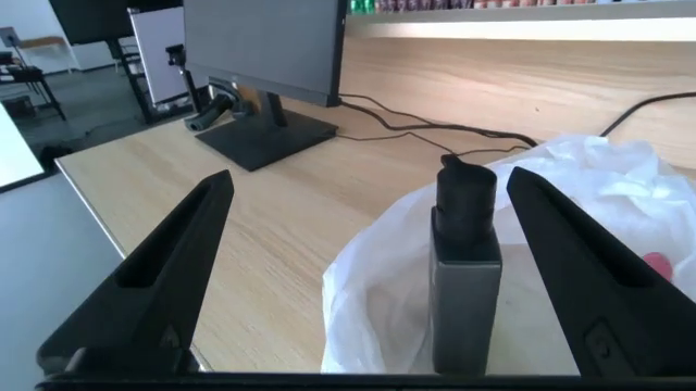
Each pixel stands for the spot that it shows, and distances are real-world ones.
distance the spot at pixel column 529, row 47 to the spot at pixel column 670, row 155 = 21.6 cm
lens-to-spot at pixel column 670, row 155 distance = 42.8 cm
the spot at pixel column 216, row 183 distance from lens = 10.9 cm
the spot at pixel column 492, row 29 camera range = 41.6 cm
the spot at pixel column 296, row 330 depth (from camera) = 29.5 cm
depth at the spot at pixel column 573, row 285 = 8.6 cm
